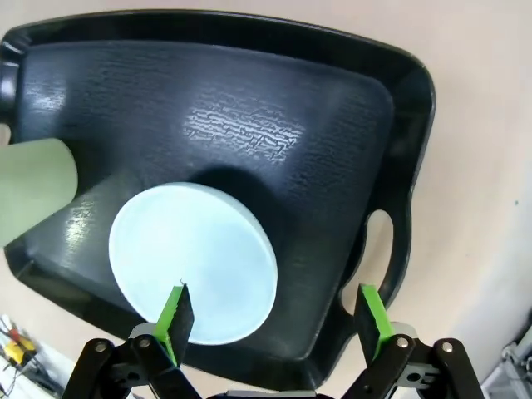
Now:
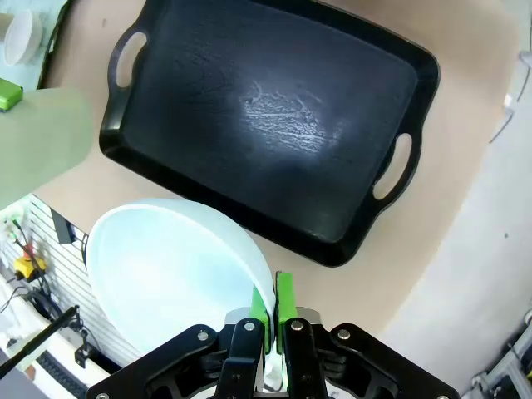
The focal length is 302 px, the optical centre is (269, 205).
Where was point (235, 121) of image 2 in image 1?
hidden
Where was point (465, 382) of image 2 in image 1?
[496, 355]
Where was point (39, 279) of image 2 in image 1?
[32, 360]
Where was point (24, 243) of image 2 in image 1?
[7, 331]
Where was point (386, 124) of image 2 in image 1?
[349, 196]
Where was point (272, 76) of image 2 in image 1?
[151, 155]
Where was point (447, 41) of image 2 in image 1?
[435, 22]
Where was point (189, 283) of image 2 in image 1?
out of view
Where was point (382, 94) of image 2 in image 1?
[333, 146]
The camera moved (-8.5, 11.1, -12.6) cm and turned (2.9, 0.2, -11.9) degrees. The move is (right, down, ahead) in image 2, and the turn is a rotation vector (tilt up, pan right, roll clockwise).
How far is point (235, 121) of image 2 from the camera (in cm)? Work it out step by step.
In image 1: hidden, so can't triangulate
Depth by eye ≈ 36.7 cm
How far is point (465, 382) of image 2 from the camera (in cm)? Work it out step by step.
In image 1: (496, 355)
Lens distortion: too large to triangulate
Depth by eye ≈ 131.6 cm
